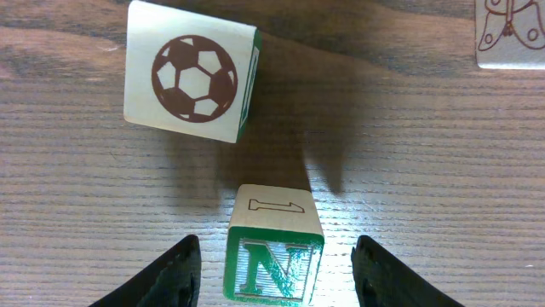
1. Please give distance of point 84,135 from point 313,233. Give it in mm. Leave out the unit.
93
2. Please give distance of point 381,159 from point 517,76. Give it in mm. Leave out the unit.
56
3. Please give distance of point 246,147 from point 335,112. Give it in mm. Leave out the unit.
36
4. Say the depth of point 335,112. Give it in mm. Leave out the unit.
103
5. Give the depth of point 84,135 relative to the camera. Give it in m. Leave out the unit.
0.105
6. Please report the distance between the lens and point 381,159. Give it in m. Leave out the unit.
0.108
